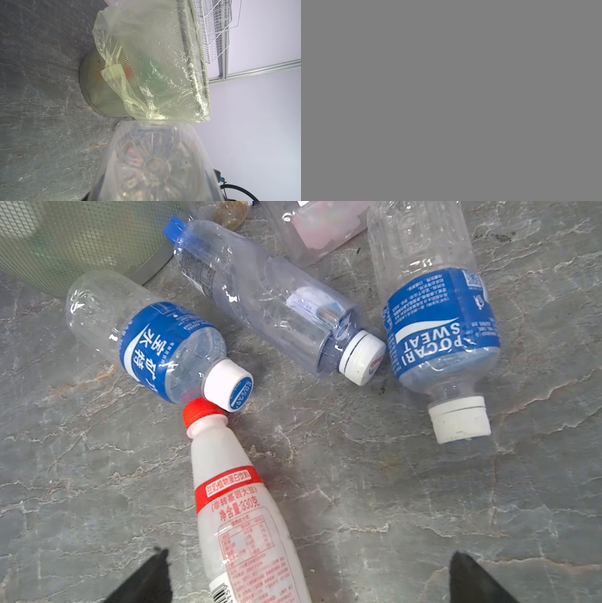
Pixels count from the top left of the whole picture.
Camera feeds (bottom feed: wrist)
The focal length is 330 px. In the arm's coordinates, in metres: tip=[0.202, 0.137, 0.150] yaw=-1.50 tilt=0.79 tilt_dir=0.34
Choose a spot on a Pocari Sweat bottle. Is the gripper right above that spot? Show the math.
Pocari Sweat bottle: pixel (437, 329)
Going straight down, the gripper lands at: (357, 523)
Offset right in the picture ≈ 0.055 m
Offset up in the picture ≈ 0.100 m
Picture right, in the arm's axes = (cos(yaw), sin(yaw)) = (cos(-1.50), sin(-1.50)) = (0.071, -0.997)
Picture up, in the arm's axes = (-sin(yaw), cos(yaw)) = (0.997, 0.071)
Move = offset right * picture right + offset up * picture up = 0.055 * (0.071, -0.997) + 0.100 * (0.997, 0.071) = (0.104, -0.048) m
New position = tip + move = (0.202, 0.137) + (0.104, -0.048) = (0.306, 0.089) m
Length of the move = sqrt(0.104^2 + (-0.048)^2) = 0.115 m
Lined up (within 0.02 m)? 0.115 >= 0.02, so no
